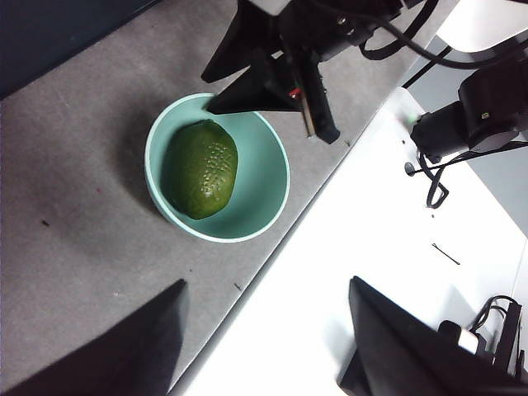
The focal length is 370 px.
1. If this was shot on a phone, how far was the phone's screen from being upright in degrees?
about 58 deg
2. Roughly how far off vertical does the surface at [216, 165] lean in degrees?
about 87 deg
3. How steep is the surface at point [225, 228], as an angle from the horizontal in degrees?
about 65 deg
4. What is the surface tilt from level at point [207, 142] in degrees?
about 19 deg
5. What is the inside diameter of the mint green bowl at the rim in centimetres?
about 11 centimetres
